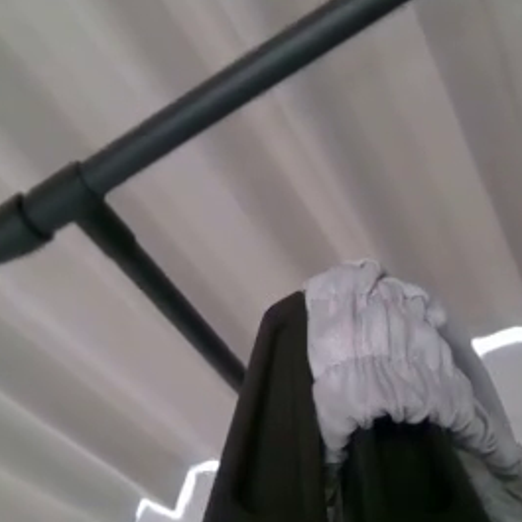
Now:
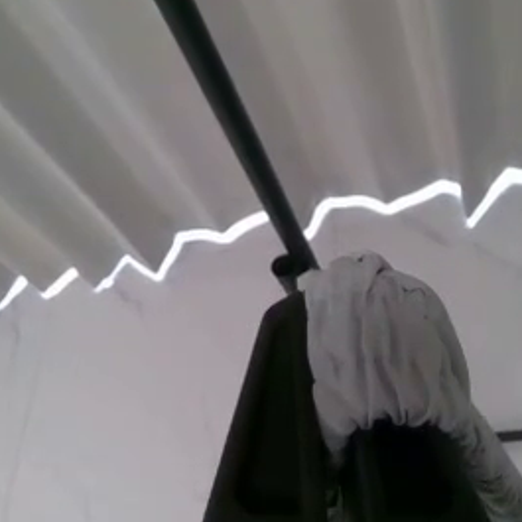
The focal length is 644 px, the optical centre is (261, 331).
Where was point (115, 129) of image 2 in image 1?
[111, 392]
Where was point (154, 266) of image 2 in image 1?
[171, 504]
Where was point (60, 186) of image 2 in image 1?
[70, 457]
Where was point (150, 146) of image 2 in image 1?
[146, 399]
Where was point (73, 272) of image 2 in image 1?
out of view
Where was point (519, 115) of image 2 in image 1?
[457, 282]
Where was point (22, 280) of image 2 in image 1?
out of view
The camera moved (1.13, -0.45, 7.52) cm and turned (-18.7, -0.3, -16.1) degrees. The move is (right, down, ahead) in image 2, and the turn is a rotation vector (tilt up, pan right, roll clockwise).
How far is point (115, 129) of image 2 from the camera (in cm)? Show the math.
Same point in image 1: (111, 392)
Lens distortion: small
Without the rotation = (111, 392) rotated by (18.7, 0.3, 16.1) degrees = (128, 136)
Shift in x = 128 - 115 = 13 px
Pixels from centre = 128 - 261 = -133 px
Depth = (focal length × move right - pixels from centre × move ahead) / shift = (644 × 1.13 - (-133) × 7.52) / 13 = (727.72 - (-1000.16)) / 13 = 1727.88 / 13 = 132.9 cm
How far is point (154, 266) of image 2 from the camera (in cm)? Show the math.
Same point in image 1: (171, 504)
Lens distortion: small
Without the rotation = (171, 504) rotated by (18.7, 0.3, 16.1) degrees = (163, 262)
Shift in x = 163 - 154 = 9 px, too small to triangulate
Depth by eye ≈ 168.9 cm
